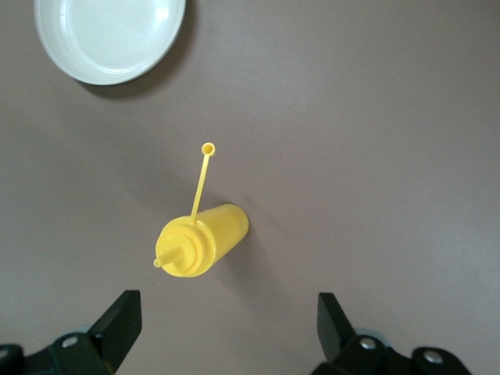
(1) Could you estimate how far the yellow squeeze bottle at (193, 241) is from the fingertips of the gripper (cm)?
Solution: 6.5 cm
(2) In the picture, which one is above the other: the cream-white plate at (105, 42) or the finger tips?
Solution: the cream-white plate at (105, 42)
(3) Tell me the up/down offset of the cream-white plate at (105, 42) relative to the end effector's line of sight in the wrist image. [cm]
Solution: 22.0 cm up
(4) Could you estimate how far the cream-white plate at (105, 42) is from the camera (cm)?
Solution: 38.4 cm
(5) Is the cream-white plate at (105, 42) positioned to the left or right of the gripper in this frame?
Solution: left
